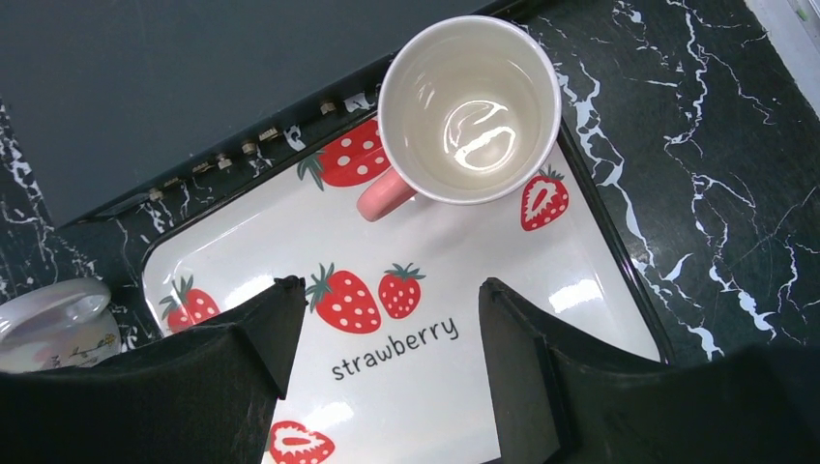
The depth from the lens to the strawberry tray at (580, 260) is 0.282 m.
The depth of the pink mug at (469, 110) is 0.281 m.
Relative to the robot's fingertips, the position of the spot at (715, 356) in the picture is lower.
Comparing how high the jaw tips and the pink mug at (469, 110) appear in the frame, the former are lower.
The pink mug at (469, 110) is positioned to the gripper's right.
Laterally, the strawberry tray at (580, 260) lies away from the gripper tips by 0.123 m right.
